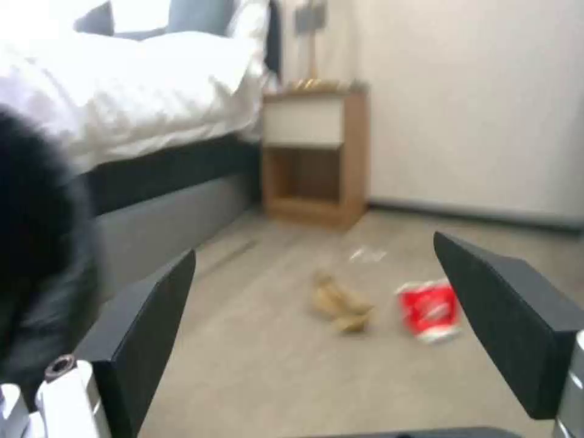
Comparing the point at (192, 406) and the point at (212, 105), the smaller distance from the camera belongs to the point at (192, 406).
The point at (371, 370) is at a depth of 60 cm.
Looking through the camera, the point at (382, 123) is about 140 cm away.
Taking depth into account, the point at (371, 370) and the point at (212, 105) are 84 cm apart.
